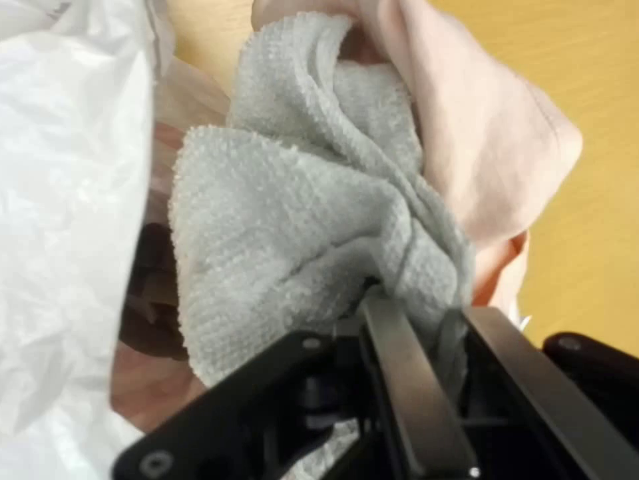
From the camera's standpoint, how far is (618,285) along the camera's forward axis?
2.616 feet

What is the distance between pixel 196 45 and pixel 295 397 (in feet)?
1.128

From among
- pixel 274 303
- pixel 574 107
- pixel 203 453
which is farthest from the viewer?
pixel 574 107

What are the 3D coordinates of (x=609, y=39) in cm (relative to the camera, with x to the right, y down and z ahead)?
(37.9, -26.2, 64.1)

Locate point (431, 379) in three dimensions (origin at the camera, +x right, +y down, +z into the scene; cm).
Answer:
(2.3, 2.8, 9.8)

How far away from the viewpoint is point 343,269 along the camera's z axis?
0.142 m

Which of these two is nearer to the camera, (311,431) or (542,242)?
(311,431)

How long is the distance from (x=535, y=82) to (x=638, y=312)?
1.666 ft

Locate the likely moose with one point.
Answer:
(156,327)

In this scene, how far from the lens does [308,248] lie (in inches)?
5.66

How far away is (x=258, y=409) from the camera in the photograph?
95 millimetres

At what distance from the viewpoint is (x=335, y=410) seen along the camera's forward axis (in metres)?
0.120

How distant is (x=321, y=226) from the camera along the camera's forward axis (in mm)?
141

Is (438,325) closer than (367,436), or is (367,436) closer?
(367,436)

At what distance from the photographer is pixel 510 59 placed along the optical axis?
0.558m

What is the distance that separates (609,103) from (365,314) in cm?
70.0

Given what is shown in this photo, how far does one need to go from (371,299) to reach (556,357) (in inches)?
1.87

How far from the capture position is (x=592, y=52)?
629 mm
